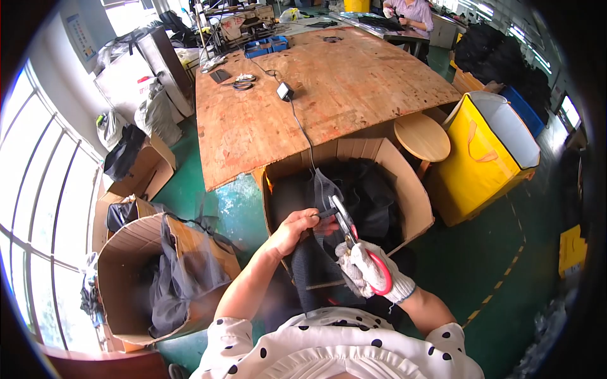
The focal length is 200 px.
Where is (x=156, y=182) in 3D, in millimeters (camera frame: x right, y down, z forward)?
(-1377, -109, 1559)

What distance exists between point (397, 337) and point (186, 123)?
2.42 m

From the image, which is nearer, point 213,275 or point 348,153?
point 213,275

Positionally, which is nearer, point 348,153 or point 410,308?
point 410,308

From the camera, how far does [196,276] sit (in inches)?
19.04

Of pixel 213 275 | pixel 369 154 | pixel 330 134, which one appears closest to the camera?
pixel 213 275

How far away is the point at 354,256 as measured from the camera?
11.48 inches

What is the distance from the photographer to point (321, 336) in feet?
0.81

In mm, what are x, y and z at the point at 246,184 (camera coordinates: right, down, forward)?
(-364, -65, 1391)

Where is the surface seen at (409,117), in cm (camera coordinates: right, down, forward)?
(52.0, -35.0, 73.7)

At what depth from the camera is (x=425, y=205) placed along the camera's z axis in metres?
0.57

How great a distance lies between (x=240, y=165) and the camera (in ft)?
1.75

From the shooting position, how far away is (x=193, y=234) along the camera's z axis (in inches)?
28.16

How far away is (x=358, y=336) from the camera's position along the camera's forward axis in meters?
0.23

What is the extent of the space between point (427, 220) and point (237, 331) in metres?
0.65

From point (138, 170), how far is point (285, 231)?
1.98 m

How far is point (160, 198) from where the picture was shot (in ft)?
4.86

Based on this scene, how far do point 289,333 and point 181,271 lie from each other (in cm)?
42.5

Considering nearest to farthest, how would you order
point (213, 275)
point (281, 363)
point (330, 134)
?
point (281, 363) < point (213, 275) < point (330, 134)

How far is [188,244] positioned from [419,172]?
99.9 centimetres

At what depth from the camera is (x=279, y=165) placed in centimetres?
75.9

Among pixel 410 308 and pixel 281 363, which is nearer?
pixel 281 363

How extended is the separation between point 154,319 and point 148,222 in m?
0.40
